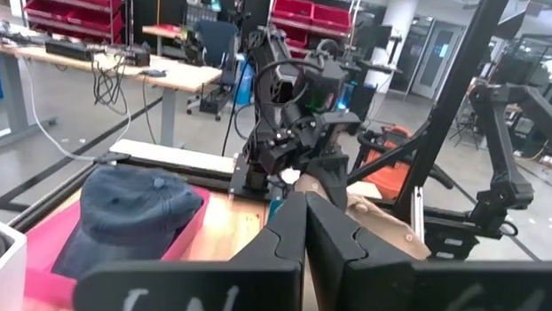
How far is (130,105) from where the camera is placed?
3.355 metres

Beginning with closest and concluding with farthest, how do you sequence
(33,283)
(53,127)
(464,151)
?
(33,283) → (53,127) → (464,151)

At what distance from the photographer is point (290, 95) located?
484 millimetres

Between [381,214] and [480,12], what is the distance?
1.409 feet

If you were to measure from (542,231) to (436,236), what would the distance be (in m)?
2.937

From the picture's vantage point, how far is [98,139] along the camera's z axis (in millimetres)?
2639

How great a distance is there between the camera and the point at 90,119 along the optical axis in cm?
297.1

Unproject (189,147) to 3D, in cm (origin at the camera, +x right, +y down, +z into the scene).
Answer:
(-82.6, -7.1, 275.5)

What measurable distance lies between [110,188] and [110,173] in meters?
0.032

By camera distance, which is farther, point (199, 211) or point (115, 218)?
point (199, 211)

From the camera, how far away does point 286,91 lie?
481 millimetres

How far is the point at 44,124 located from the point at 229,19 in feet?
9.821

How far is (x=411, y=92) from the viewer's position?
4.721 metres

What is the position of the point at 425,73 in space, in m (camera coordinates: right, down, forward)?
(2.422, -1.329, 4.601)

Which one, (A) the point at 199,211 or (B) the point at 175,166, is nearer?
(A) the point at 199,211

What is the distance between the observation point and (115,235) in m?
0.405

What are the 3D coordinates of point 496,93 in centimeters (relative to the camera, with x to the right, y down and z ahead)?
(53.4, -14.9, 68.3)

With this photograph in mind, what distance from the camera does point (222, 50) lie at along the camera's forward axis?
11.067ft

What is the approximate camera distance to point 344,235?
2.77 inches

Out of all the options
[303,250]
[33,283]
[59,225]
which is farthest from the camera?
[59,225]

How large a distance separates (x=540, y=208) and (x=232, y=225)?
3993 millimetres

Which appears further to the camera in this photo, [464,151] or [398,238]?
[464,151]

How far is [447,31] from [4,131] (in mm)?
5621
